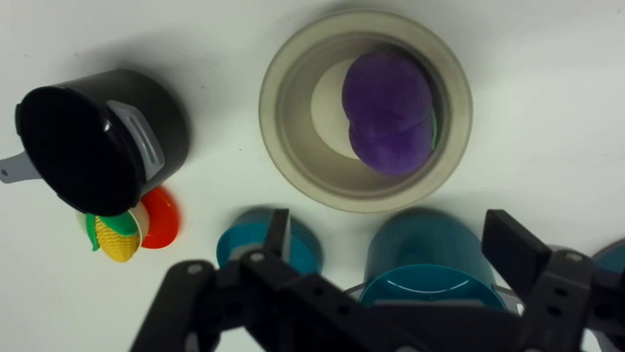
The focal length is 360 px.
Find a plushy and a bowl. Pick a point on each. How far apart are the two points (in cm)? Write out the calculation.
Plushy: pixel (388, 112), depth ≈ 22.1 cm
Bowl: pixel (293, 117), depth ≈ 29.4 cm
Offset across the image ≈ 6.4 cm
Depth offset = 29.4 - 22.1 = 7.3 cm
Straight-line distance = √(offset across the image² + depth offset²) = √(6.4² + 7.3²) = 9.7 cm
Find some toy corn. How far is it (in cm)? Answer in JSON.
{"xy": [117, 239], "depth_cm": 37.0}
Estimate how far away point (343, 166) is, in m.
0.312
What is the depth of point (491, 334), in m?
0.085
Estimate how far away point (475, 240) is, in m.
0.302
